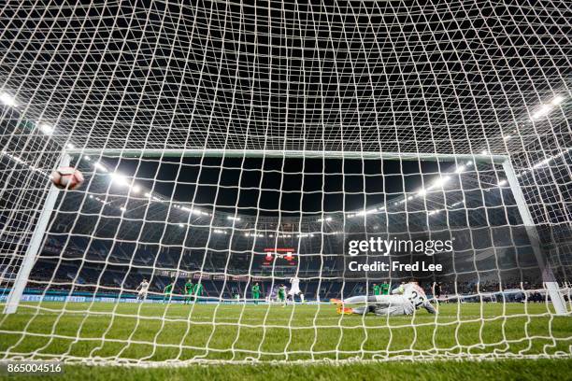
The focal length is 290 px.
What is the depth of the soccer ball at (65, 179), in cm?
334.2
